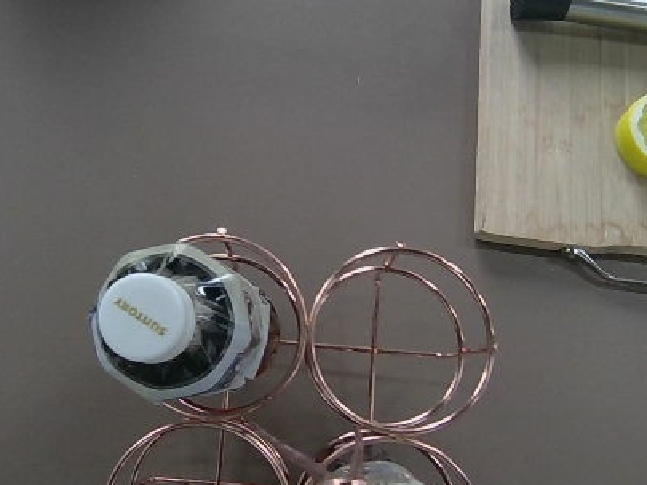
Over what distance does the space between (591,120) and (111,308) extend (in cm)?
40.9

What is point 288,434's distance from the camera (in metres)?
0.465

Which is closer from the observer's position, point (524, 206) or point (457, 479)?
point (457, 479)

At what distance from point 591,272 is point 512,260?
0.057 m

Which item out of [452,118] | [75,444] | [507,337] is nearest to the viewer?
[75,444]

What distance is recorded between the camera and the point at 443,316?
505 mm

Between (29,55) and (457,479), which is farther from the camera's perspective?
(29,55)

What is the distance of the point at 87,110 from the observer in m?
0.514

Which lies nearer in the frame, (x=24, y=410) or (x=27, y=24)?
(x=24, y=410)

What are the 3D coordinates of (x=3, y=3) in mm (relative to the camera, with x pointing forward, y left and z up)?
(530, 231, 173)

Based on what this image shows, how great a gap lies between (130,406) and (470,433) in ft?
0.717

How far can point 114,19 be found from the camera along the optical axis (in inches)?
21.23

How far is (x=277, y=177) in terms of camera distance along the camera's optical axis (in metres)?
0.519

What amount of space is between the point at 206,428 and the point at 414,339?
0.148 metres

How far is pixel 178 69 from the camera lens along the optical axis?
0.534 m

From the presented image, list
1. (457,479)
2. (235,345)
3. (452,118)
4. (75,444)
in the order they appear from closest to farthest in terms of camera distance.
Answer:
(235,345)
(75,444)
(457,479)
(452,118)

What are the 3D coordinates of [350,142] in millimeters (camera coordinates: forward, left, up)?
(535, -19, 71)

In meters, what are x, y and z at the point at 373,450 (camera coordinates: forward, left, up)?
(0.466, -0.031, -0.131)

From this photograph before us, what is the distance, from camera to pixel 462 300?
0.511 meters

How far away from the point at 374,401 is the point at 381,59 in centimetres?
25.2

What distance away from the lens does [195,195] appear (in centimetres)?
50.6

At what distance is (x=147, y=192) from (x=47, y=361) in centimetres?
13.0

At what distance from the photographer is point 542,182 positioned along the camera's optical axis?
536 millimetres
